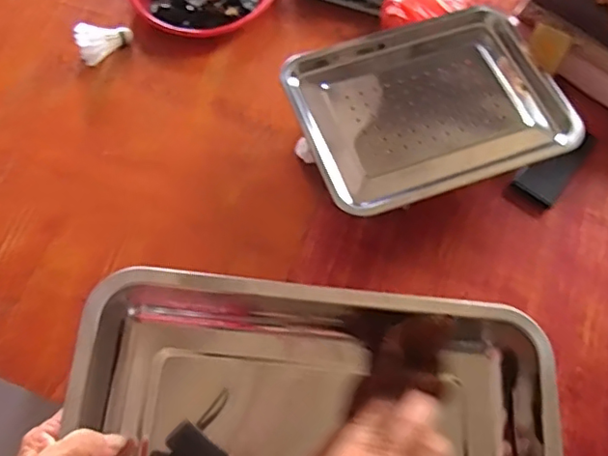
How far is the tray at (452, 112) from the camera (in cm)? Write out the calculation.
Edges: (313, 156), (553, 79)
Actual span ≈ 34.7 cm
Apparent span = √((553 − 313)² + (156 − 79)²) = 252 px
Focal length ≈ 570 px
Depth = focal length × actual span / apparent span = 570 × 34.7 / 252 = 78.5 cm
